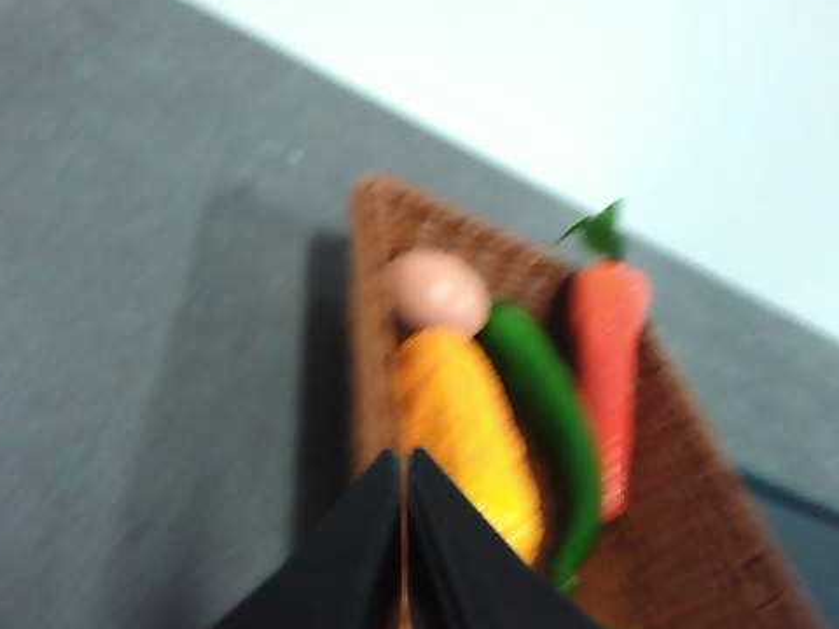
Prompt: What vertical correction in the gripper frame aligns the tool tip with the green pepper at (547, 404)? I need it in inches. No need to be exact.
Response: Down: 5 inches

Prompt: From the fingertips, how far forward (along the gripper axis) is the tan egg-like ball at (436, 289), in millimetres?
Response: 270 millimetres

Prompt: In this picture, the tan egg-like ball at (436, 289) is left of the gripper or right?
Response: Right

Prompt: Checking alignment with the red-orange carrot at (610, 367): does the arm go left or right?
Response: Right

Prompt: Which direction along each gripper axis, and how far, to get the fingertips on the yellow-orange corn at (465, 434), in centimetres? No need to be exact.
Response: Right: 2 centimetres, down: 8 centimetres, forward: 15 centimetres

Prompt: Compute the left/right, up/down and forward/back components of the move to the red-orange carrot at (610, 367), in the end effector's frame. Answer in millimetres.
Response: Right: 106 millimetres, down: 116 millimetres, forward: 266 millimetres

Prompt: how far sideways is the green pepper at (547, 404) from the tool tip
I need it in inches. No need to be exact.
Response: Right: 3 inches

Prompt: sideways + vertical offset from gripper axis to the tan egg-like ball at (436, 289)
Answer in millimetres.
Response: Right: 15 millimetres, down: 74 millimetres

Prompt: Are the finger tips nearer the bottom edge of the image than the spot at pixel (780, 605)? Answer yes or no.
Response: No

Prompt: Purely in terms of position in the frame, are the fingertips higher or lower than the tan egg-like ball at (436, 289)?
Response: Lower

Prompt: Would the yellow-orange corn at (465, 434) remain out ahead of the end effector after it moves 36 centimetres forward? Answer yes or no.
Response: No

